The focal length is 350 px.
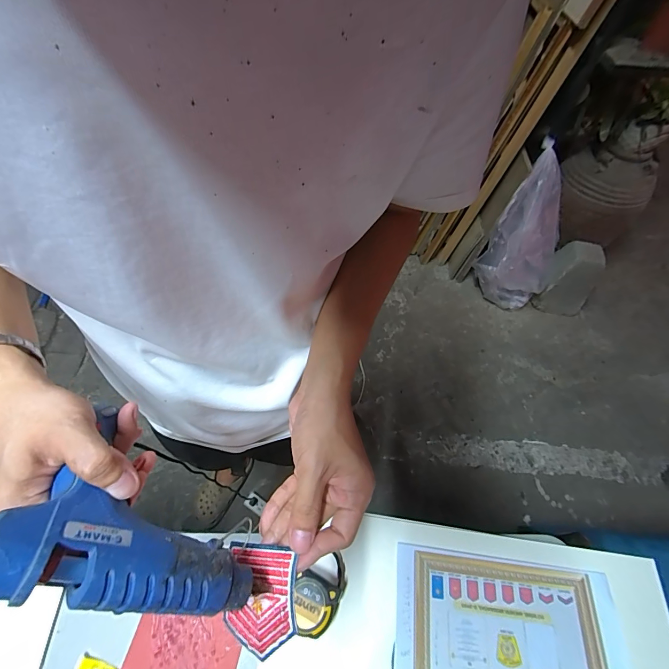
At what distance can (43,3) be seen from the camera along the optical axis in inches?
4.88

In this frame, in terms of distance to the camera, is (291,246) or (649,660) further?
(649,660)

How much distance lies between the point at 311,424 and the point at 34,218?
0.22 metres

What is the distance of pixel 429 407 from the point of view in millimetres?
1390

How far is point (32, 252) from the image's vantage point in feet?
0.70

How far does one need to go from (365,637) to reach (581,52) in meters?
1.52

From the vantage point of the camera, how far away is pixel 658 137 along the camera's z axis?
1208 mm

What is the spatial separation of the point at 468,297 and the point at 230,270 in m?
1.60

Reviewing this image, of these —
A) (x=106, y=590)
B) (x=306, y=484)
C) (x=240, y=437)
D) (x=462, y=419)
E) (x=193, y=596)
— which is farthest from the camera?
(x=462, y=419)

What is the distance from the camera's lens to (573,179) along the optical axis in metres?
1.44

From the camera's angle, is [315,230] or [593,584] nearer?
[315,230]

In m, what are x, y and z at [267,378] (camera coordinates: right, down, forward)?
(-0.073, 0.048, 0.382)

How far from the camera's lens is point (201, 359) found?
318 millimetres

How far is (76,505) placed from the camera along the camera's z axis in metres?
0.20

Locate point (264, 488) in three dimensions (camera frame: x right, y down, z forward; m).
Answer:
(-0.239, 0.522, 1.182)

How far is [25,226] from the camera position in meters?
0.20

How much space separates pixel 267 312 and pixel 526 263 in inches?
55.82

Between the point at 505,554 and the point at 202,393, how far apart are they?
487mm

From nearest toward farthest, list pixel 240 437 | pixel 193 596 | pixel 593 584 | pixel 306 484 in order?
1. pixel 193 596
2. pixel 306 484
3. pixel 240 437
4. pixel 593 584

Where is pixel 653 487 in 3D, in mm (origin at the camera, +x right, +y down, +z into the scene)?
(1158, 555, 1262)

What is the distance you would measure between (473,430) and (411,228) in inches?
45.29

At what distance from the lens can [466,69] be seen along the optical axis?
19.5cm
